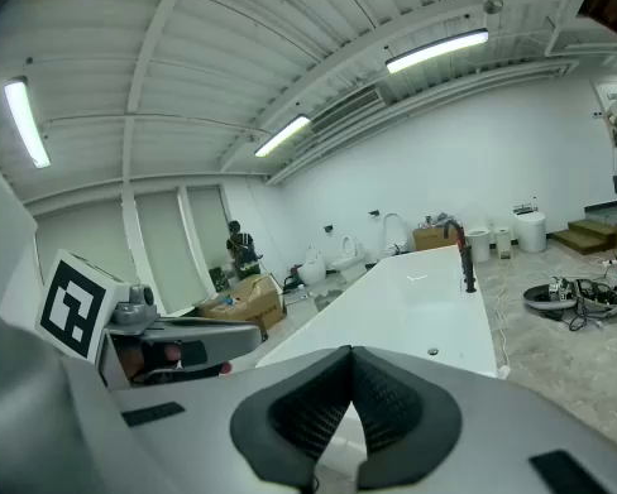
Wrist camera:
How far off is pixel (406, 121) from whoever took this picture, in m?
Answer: 3.01 metres
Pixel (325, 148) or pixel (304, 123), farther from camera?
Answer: Pixel (325, 148)
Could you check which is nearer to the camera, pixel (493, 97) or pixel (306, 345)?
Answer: Pixel (306, 345)
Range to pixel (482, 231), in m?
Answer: 2.29 metres
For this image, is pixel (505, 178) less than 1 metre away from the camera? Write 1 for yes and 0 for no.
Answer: 0
